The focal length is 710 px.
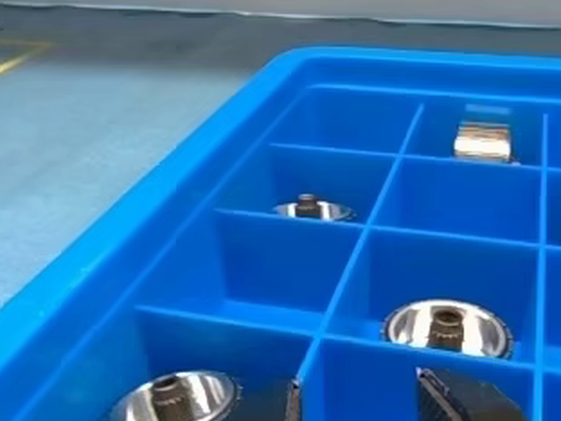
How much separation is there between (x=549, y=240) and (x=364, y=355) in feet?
0.293

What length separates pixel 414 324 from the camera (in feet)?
0.566

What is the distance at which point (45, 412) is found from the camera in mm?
133

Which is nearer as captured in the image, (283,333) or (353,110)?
(283,333)

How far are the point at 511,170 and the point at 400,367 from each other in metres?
0.092

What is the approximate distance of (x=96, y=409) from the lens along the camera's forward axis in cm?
15.0

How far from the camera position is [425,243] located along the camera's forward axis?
0.191 meters

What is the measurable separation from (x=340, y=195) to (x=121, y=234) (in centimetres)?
9.1

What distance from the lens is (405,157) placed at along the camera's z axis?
22.4cm

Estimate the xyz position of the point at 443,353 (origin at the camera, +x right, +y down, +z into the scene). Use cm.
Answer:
(3.4, 3.0, 14.5)

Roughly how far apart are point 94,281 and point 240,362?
3.9 cm

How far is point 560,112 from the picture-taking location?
241mm

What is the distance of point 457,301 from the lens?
7.52 inches

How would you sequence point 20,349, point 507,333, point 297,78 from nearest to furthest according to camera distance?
point 20,349 < point 507,333 < point 297,78

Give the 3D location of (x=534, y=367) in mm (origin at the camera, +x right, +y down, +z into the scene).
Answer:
(52, 32, 141)

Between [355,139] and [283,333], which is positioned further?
[355,139]

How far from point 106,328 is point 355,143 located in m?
0.140

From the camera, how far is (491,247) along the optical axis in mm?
185

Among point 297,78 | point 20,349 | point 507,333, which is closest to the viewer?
point 20,349

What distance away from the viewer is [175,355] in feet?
0.549

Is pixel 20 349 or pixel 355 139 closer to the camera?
pixel 20 349

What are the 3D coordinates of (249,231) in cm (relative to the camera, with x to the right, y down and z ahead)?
(-0.9, 0.6, 20.4)

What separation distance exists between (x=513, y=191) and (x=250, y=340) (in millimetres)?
103
